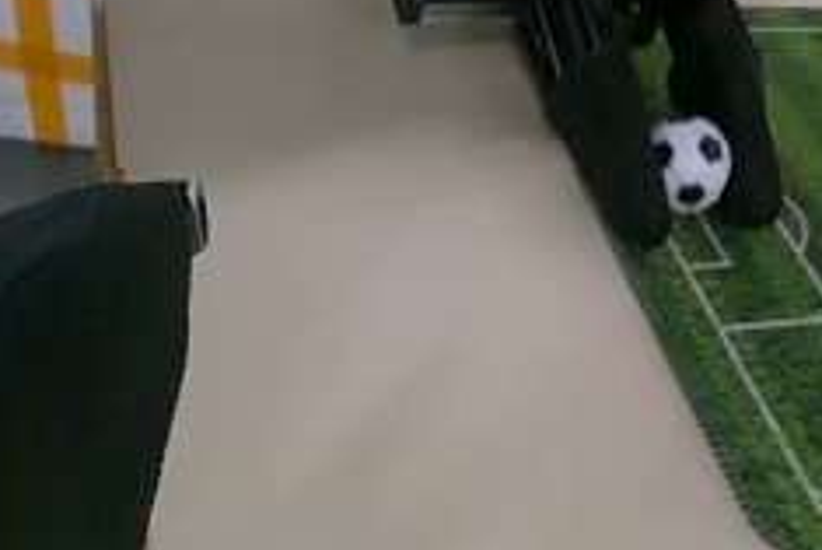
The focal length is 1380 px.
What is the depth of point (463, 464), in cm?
24.8
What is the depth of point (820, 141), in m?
0.360
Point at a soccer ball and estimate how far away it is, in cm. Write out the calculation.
Pixel: (690, 166)
Endpoints: (685, 120), (707, 209)
Size in pixels = √((707 − 685)² + (209 − 120)²) = 92 px
True size ≈ 2.1 cm
Depth = focal length × true size / size in pixels = 1380 × 2.1 / 92 = 31.5 cm
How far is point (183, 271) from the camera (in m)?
0.097
